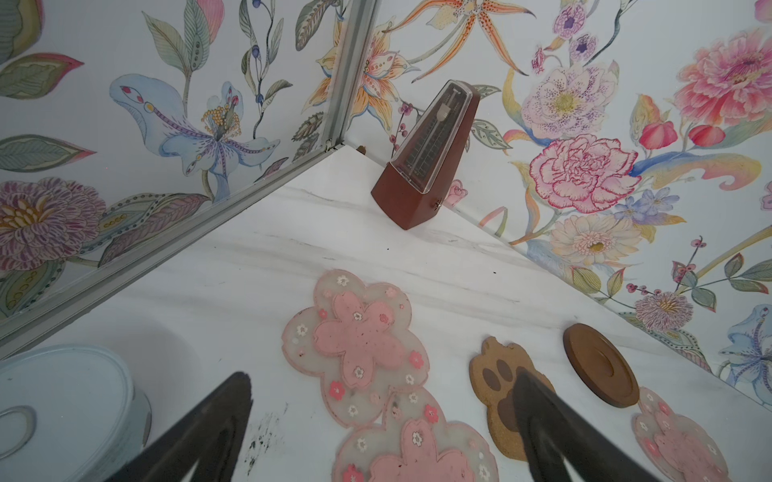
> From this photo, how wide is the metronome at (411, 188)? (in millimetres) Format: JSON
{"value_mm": 89}
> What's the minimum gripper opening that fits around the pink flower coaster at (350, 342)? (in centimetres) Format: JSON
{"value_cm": 13.8}
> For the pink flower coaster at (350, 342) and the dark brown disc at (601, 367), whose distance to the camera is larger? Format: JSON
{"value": "dark brown disc"}
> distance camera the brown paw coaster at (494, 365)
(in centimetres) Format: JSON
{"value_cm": 32.6}
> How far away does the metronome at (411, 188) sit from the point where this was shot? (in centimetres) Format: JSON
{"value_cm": 41.1}
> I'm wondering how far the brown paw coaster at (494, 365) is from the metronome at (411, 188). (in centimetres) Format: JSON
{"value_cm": 24.7}
